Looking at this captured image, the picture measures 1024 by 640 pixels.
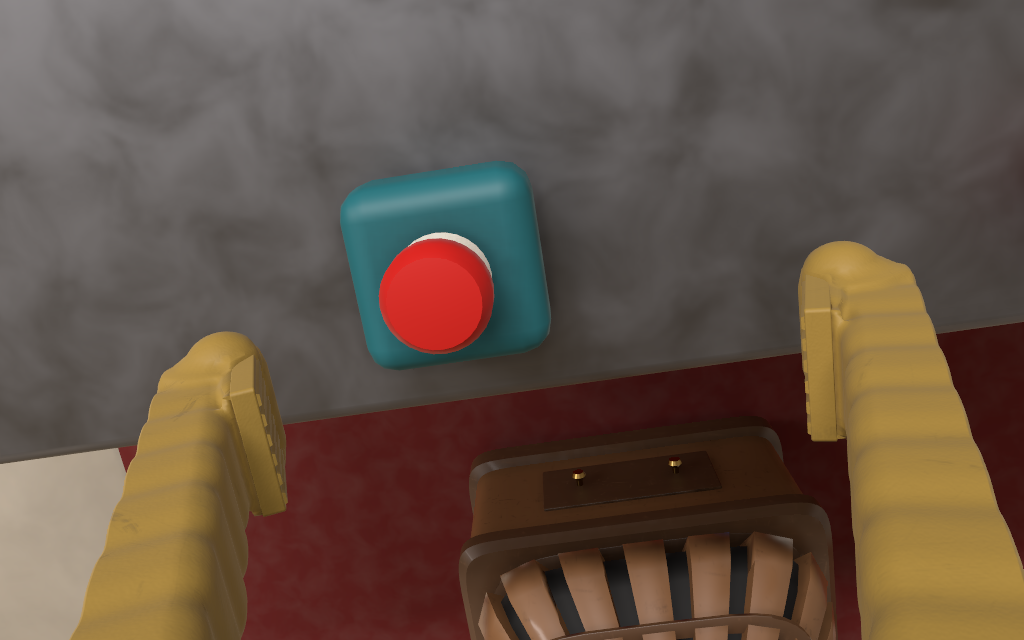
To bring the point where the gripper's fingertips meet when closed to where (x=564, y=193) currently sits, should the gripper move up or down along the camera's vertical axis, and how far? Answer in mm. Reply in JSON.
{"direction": "up", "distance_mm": 87}

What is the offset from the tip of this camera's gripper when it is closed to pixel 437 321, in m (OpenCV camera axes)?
(-0.043, -0.009, 0.190)

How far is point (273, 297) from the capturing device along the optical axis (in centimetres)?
53.9

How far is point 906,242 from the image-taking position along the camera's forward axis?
52.1 cm

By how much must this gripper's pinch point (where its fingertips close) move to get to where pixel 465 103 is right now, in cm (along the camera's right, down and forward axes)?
(-3.3, -13.8, 26.8)

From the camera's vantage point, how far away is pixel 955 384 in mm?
1436

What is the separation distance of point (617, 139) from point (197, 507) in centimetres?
40.3

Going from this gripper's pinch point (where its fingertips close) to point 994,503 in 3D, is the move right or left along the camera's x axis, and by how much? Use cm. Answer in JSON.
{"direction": "right", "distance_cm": 5.7}

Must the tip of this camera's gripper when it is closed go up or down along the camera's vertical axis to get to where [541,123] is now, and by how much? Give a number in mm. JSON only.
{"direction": "up", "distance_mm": 126}

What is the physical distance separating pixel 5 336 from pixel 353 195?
10.45 inches

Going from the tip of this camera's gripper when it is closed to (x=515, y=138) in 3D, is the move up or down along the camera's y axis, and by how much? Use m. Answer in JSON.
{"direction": "up", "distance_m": 0.118}

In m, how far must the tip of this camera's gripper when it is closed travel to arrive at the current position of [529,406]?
1.238

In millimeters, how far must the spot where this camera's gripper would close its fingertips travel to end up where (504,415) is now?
1246

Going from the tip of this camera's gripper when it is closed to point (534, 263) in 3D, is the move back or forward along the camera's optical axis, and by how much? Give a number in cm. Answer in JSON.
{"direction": "forward", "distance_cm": 24.1}

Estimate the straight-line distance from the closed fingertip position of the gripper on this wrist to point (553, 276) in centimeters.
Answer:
30.1

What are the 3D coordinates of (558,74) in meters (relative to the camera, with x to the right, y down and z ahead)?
(0.027, -0.143, 0.495)

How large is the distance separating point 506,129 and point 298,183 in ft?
0.429

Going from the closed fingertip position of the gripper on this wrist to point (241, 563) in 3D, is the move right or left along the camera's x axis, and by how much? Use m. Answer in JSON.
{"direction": "left", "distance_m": 0.059}

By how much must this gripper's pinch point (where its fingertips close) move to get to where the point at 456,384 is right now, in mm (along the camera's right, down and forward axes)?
(-42, 32, 321)

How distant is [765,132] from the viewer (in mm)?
503
